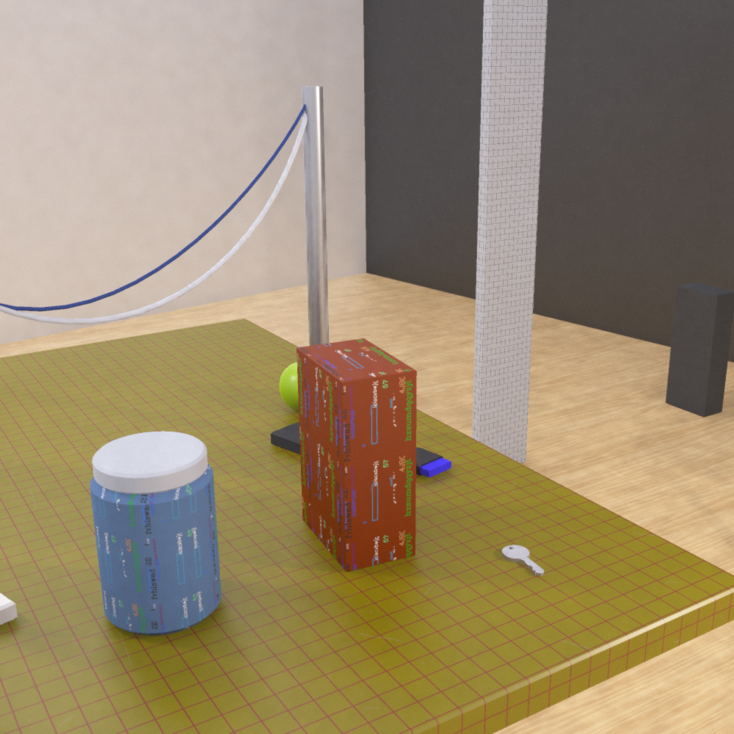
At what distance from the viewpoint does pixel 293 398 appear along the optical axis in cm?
103.9

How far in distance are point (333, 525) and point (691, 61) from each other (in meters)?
2.940

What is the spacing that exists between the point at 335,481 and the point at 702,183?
2889 mm

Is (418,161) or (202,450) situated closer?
(202,450)

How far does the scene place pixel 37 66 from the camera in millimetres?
3456

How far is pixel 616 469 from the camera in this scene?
8.044 ft

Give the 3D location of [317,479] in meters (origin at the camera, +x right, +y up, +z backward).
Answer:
(-0.041, -0.092, -0.759)

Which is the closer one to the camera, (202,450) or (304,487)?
(202,450)

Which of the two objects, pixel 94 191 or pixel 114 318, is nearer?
pixel 114 318

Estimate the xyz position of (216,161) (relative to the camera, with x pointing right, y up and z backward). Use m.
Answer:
(-0.655, 0.899, -4.042)

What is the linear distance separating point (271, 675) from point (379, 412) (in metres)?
0.205

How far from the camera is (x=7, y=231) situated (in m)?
3.525

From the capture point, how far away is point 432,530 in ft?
2.599

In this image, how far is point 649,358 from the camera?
3353 mm

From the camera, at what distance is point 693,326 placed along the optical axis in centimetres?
276.9

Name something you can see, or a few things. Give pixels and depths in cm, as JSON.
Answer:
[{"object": "key", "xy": [522, 557], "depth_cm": 74.1}]

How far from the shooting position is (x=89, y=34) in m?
3.553

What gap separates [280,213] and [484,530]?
12.041ft
